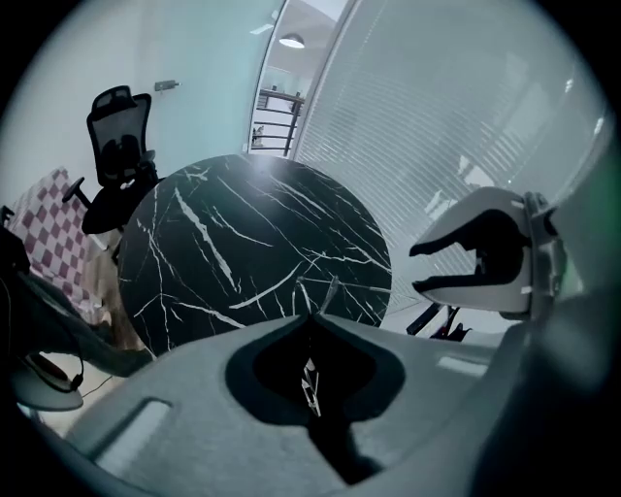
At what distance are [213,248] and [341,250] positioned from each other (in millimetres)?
318

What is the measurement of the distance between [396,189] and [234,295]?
0.64 meters

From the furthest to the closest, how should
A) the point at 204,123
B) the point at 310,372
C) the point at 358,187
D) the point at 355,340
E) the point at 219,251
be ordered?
the point at 204,123, the point at 358,187, the point at 219,251, the point at 310,372, the point at 355,340

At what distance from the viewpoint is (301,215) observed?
0.43 metres

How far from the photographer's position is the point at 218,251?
0.940 feet

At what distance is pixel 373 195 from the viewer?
0.61 metres

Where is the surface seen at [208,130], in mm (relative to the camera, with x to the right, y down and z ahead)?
(-999, -1130, 1053)

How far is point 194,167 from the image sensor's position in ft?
1.39

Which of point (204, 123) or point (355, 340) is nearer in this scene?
point (355, 340)

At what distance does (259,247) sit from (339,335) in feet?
0.95

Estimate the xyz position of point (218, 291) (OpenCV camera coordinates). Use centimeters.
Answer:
(-17.0, 8.9, 24.2)

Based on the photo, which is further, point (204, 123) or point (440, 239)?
point (204, 123)

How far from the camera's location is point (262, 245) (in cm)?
33.2

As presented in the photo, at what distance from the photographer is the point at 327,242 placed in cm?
40.3

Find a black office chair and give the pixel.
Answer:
(120,146)

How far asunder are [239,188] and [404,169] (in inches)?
23.46

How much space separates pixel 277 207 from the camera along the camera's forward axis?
1.383ft

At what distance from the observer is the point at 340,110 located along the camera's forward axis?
0.55 m
